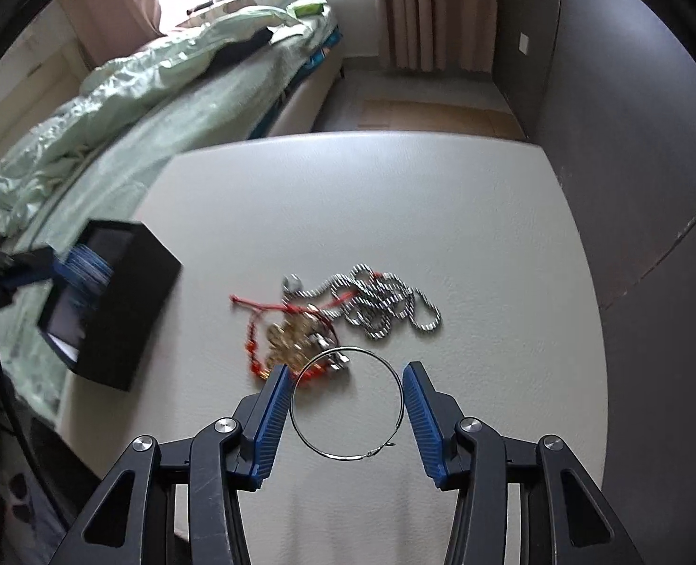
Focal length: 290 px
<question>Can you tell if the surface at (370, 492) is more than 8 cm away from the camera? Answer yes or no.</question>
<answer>yes</answer>
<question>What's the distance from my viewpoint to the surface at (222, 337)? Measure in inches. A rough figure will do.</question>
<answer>about 7 in</answer>
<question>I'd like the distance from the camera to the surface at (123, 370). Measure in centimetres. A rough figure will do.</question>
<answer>about 16 cm</answer>
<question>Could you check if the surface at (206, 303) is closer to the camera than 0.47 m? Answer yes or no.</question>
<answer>yes</answer>
